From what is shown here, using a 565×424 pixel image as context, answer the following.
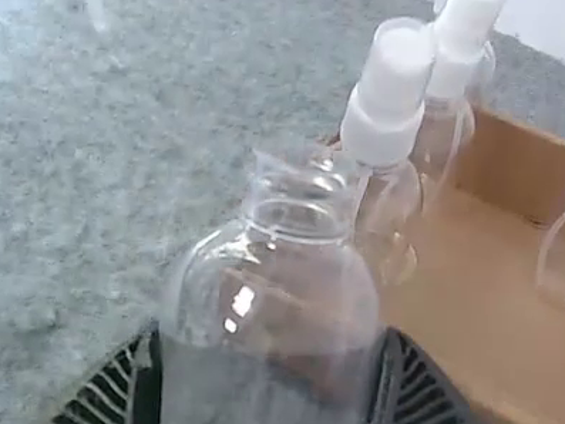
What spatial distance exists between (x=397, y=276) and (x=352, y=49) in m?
0.193

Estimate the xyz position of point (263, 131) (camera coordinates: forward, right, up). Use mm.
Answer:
(364, -11, 46)

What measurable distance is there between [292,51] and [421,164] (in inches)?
7.66

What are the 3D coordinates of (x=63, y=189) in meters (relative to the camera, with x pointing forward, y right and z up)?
(0.317, -0.108, 0.011)

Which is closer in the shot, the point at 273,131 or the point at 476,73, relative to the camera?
the point at 476,73

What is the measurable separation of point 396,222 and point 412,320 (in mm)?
77

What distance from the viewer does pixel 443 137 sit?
0.811 ft

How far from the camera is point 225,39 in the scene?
42.5 cm

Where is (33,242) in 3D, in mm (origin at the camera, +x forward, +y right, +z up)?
(294, -114, -14)

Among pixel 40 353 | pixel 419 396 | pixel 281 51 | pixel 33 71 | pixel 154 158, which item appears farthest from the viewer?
pixel 281 51

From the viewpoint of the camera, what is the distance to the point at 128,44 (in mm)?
409

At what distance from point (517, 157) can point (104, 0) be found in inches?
11.55

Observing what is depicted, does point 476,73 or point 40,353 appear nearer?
point 476,73

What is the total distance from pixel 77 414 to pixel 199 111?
0.938 ft

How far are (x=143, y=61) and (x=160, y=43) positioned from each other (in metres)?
0.024

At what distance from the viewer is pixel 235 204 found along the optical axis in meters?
0.322

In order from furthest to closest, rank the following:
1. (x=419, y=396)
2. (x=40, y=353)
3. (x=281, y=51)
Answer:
(x=281, y=51)
(x=40, y=353)
(x=419, y=396)

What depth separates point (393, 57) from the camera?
0.552 feet

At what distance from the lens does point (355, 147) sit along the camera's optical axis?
7.60 inches

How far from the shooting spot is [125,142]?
344 mm

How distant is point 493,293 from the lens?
0.302m

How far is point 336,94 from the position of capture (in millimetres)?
396
